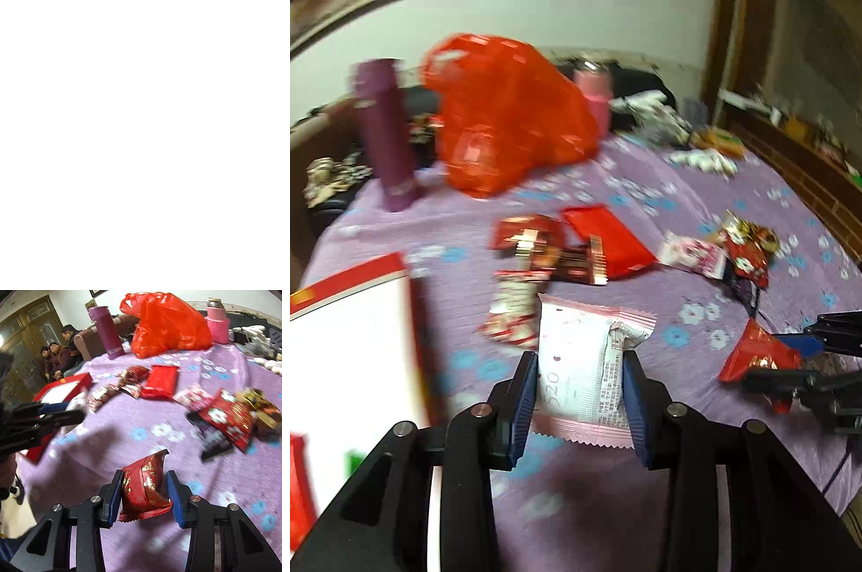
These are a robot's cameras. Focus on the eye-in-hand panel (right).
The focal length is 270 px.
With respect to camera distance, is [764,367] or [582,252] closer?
[764,367]

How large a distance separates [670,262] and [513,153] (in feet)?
0.804

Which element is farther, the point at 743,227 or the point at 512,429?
the point at 743,227

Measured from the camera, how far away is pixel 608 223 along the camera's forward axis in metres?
0.284

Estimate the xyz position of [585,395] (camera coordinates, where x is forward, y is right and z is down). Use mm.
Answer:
(105, 4, 45)

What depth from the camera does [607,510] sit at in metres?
0.120

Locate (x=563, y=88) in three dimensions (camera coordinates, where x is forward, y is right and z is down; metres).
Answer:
(0.338, -0.020, -0.304)

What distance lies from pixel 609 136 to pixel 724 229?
0.369m

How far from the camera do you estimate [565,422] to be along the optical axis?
4.24 inches

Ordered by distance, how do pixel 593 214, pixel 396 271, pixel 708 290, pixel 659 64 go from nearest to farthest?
1. pixel 396 271
2. pixel 708 290
3. pixel 593 214
4. pixel 659 64

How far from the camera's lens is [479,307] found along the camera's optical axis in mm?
219

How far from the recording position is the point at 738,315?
22.9cm

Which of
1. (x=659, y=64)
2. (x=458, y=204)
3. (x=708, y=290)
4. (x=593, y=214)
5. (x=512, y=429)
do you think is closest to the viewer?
(x=512, y=429)

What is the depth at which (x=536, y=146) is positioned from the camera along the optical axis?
346 mm

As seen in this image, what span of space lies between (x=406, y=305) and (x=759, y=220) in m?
0.471

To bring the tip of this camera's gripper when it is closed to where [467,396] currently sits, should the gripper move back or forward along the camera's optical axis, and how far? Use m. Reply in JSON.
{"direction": "forward", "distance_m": 0.036}

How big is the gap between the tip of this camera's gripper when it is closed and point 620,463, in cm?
8.1

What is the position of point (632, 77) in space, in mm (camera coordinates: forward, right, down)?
(1219, 325, -1226)

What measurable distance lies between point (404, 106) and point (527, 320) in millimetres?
316

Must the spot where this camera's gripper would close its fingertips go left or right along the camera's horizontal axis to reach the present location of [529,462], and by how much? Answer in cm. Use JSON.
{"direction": "left", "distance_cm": 3.0}

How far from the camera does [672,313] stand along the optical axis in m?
0.229

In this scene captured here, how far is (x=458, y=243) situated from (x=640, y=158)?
0.347 metres

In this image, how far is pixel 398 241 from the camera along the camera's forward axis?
0.859 feet

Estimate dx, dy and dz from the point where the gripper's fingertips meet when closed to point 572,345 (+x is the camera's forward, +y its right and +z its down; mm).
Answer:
(-19, -2, -11)

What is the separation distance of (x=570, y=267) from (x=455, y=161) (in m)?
0.233

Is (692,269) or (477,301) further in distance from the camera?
(692,269)

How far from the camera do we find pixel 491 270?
0.248 meters
